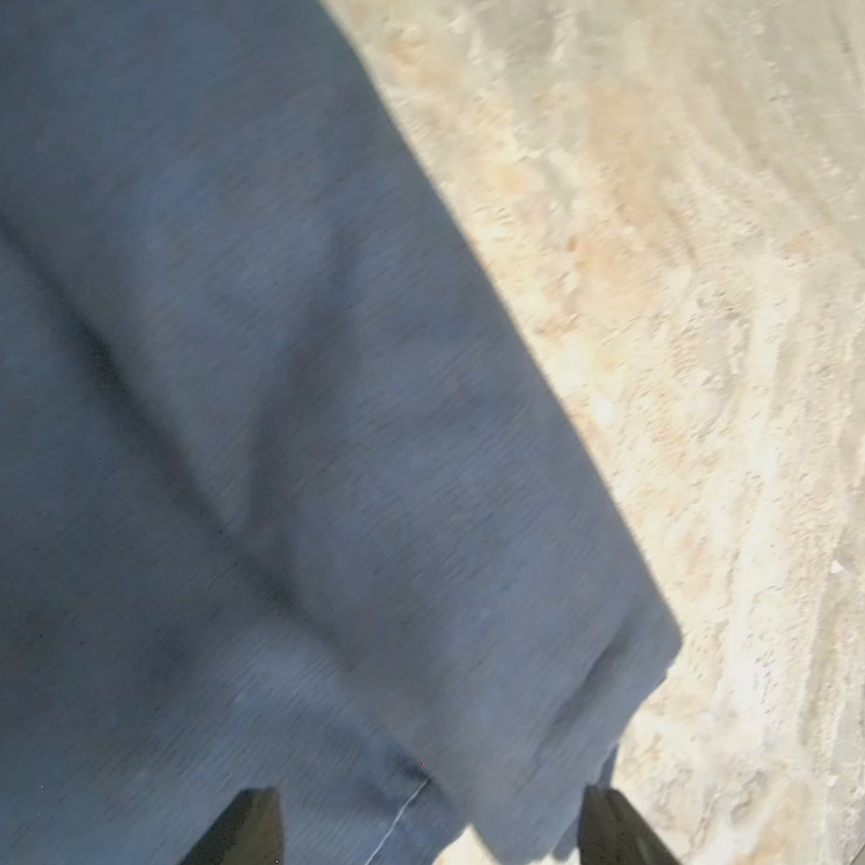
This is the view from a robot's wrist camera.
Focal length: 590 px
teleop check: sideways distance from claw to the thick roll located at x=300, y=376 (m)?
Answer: Left 0.031 m.
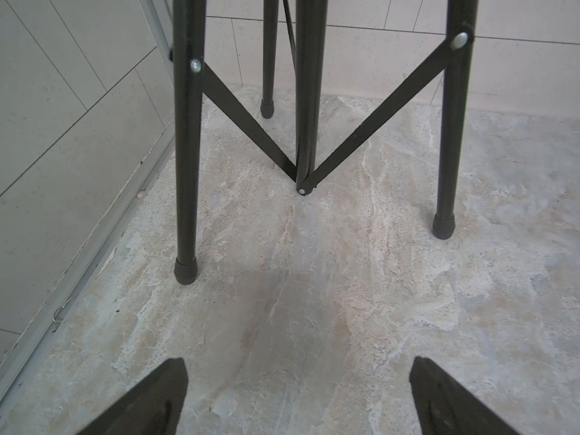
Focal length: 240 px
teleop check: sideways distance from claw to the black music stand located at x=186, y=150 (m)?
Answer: Left 0.069 m.
